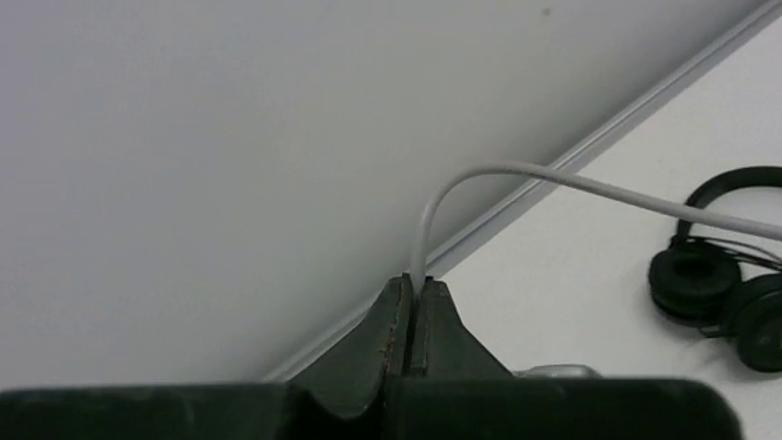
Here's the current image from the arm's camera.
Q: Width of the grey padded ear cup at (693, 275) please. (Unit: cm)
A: It's about 5.9 cm across.
